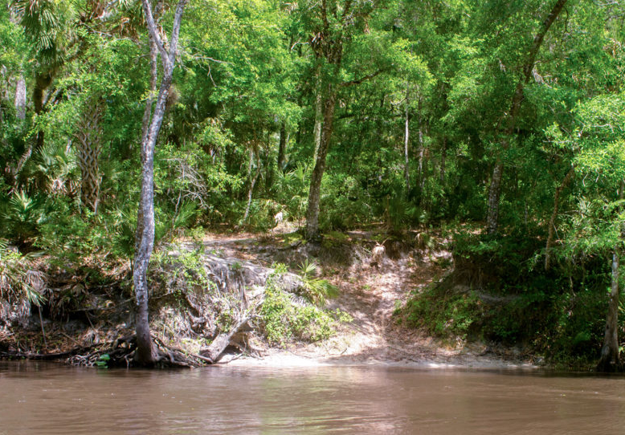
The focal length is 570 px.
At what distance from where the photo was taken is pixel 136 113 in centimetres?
1473

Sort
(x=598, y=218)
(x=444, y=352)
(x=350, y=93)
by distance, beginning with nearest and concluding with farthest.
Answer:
(x=598, y=218) → (x=444, y=352) → (x=350, y=93)

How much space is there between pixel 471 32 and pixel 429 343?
8207 millimetres

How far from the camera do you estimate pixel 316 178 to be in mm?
16418

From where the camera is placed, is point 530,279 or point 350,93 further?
point 350,93

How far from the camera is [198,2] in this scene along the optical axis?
12671mm

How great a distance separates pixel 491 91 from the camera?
14345 millimetres

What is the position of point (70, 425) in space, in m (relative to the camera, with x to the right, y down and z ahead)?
(-2.39, 2.06, 5.70)

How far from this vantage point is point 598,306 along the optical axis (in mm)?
12003

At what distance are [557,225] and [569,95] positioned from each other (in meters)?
3.07

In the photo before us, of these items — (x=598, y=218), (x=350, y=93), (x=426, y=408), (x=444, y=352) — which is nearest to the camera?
(x=426, y=408)

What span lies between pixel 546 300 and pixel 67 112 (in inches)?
459

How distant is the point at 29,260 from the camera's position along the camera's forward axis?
40.4ft

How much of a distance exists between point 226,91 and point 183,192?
285 centimetres

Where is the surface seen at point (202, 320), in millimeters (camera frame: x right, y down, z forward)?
(-2328, 2190, 12118)

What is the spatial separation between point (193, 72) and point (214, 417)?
843cm

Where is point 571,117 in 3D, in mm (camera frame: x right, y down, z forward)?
(5585, -2155, 12051)

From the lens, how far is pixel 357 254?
17.0 m

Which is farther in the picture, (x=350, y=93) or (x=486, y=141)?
(x=350, y=93)

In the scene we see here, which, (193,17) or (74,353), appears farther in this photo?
(193,17)

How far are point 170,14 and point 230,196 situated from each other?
26.0ft

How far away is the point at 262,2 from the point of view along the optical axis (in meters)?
13.8

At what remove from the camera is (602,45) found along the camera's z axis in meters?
12.8
